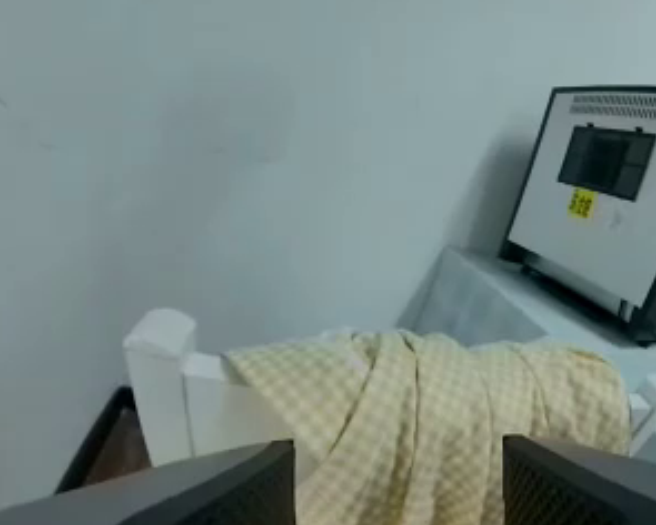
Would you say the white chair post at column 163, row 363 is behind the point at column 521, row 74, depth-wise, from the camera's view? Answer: No
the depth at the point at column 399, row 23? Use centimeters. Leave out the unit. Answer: 72.8
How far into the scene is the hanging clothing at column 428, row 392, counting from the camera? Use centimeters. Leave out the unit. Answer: 13.4
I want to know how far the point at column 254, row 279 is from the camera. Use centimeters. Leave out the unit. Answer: 93.8
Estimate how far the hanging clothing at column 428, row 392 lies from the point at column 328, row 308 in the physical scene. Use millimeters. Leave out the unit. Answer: 846
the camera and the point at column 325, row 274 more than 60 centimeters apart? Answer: Yes
